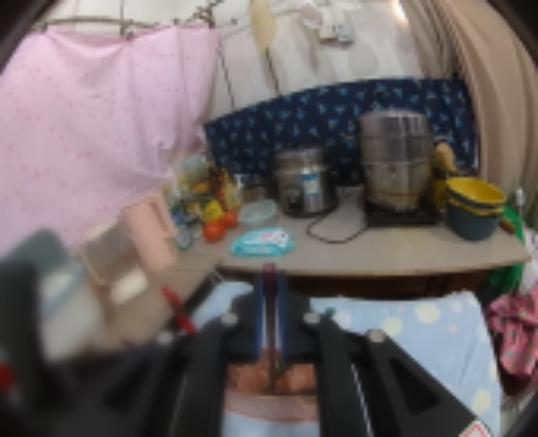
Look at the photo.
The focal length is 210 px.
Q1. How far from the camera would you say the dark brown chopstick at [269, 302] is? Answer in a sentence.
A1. I'd estimate 0.116 m.

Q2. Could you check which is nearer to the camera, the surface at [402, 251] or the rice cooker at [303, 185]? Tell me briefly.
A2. the surface at [402, 251]

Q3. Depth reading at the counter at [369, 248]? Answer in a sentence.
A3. The camera is 0.543 m from the counter at [369, 248].

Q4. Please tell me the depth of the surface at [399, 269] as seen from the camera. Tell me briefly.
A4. 0.439 m from the camera.

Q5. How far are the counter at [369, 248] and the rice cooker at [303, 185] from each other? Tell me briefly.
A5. Roughly 0.340 m in a straight line.

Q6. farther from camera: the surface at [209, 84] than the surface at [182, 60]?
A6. yes

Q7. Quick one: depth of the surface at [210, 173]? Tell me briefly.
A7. About 1.037 m from the camera.

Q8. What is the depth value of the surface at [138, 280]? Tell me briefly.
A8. Around 0.542 m.

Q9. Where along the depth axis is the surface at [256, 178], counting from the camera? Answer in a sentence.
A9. That's 1.044 m.

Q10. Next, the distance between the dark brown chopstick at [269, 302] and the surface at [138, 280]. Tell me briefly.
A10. Somewhere around 0.607 m.

